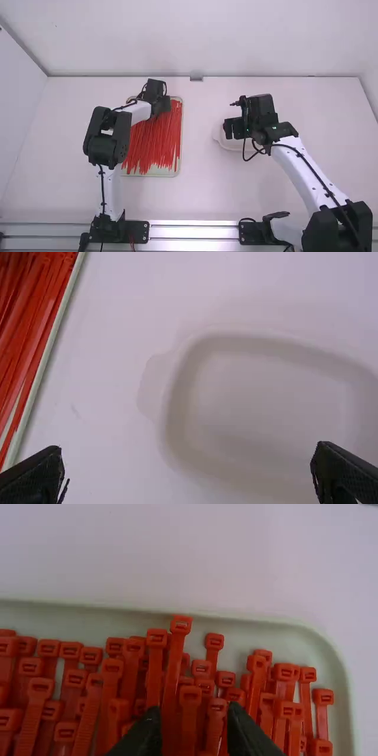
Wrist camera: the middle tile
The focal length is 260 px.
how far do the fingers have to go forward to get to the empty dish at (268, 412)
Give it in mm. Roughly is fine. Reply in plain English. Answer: The approach-axis offset between the TCP and the empty dish at (268, 412) is 139 millimetres.
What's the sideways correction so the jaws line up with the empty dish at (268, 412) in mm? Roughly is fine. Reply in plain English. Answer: The horizontal offset in the image from the tool tip to the empty dish at (268, 412) is 77 millimetres to the right.
